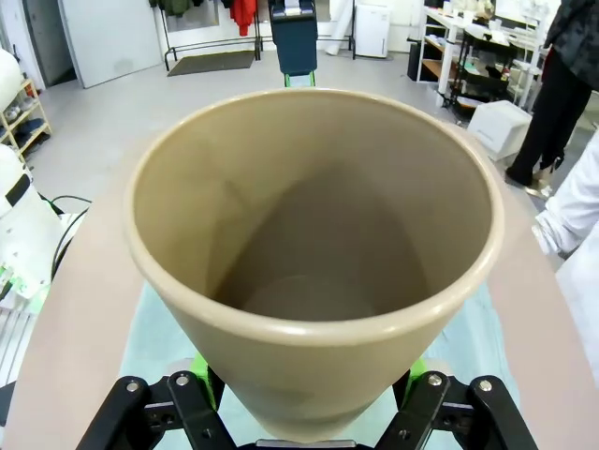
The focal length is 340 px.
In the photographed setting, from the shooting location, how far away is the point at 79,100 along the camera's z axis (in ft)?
9.94

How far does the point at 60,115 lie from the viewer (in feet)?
9.25

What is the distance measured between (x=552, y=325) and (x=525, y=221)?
0.15m

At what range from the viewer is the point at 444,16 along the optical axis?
2140mm

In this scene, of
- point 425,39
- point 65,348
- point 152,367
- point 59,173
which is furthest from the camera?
point 425,39

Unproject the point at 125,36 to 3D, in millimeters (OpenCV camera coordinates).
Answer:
(-1986, -2252, 3034)

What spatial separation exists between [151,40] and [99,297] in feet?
13.00

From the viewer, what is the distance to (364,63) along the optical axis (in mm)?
3162

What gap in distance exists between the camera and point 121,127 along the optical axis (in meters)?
2.42

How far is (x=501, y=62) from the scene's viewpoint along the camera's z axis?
2.09 meters

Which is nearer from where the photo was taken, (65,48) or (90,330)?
(90,330)

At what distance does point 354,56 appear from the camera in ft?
10.75

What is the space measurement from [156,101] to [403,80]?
2282mm

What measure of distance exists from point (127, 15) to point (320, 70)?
2.29 metres

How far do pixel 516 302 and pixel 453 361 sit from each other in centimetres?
11.5

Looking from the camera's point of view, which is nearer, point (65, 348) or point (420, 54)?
point (65, 348)

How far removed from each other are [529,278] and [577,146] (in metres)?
3.01

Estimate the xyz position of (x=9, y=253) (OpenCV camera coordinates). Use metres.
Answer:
(-0.481, 0.032, 0.413)

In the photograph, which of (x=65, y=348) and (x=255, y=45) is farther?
(x=255, y=45)

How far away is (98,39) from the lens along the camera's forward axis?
2.94m

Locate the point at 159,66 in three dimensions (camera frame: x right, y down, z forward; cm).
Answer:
(-166.3, -198.3, 342.7)

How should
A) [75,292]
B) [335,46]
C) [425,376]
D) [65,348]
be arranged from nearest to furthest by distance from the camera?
1. [425,376]
2. [65,348]
3. [75,292]
4. [335,46]

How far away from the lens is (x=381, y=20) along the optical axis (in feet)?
9.60
